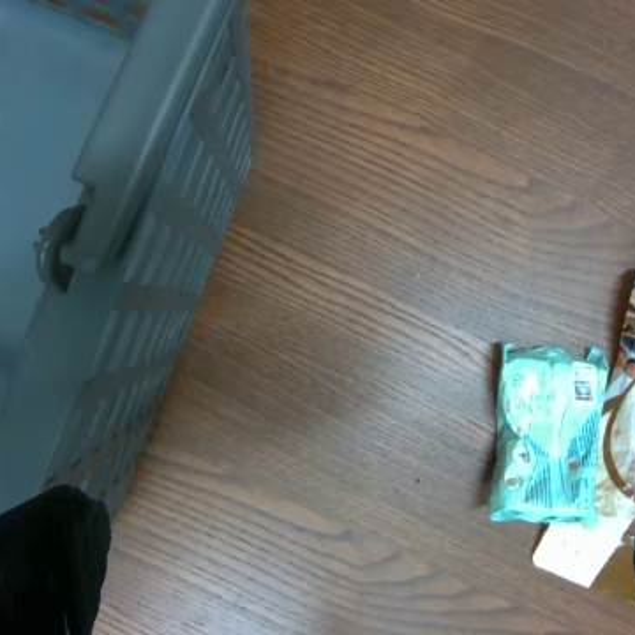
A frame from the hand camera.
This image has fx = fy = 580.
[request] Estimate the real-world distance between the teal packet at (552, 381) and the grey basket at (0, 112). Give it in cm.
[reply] 41.4 centimeters.
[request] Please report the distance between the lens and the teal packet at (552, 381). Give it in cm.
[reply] 38.9 centimeters.
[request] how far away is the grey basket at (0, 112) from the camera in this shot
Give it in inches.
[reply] 15.0 inches.
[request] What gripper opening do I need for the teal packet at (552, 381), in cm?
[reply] 7.0 centimeters.
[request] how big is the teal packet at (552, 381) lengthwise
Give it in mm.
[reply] 118 millimeters.
